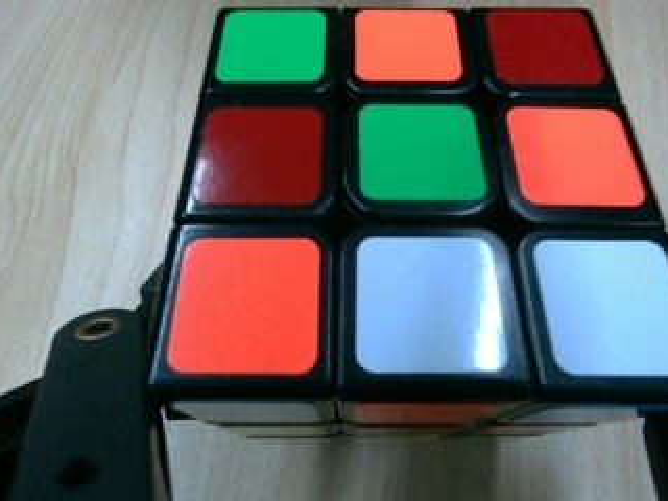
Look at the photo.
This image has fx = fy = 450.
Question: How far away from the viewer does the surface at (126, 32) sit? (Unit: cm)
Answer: Somewhere near 18.2 cm.

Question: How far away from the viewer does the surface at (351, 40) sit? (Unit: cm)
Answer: Somewhere near 7.7 cm.

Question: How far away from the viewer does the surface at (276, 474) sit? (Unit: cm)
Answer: Somewhere near 11.0 cm.

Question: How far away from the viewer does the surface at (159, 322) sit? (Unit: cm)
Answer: Somewhere near 5.8 cm.

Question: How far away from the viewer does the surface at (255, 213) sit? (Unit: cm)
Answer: Somewhere near 6.3 cm.

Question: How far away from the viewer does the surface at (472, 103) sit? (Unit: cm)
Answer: Somewhere near 7.3 cm.

